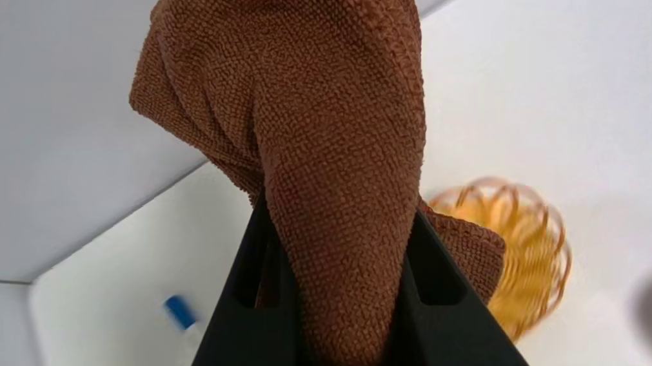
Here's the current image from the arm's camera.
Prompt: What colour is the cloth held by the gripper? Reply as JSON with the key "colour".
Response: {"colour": "brown"}

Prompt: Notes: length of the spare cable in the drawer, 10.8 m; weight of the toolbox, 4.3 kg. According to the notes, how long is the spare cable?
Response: 10.8 m

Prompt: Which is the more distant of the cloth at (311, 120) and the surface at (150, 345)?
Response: The surface at (150, 345)

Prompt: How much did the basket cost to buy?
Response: The photo can't tell us what the basket cost.

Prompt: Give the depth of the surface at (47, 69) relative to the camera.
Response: 28.3 cm

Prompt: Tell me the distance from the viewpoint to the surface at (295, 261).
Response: 7.9 cm

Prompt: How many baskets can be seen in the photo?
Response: Just one

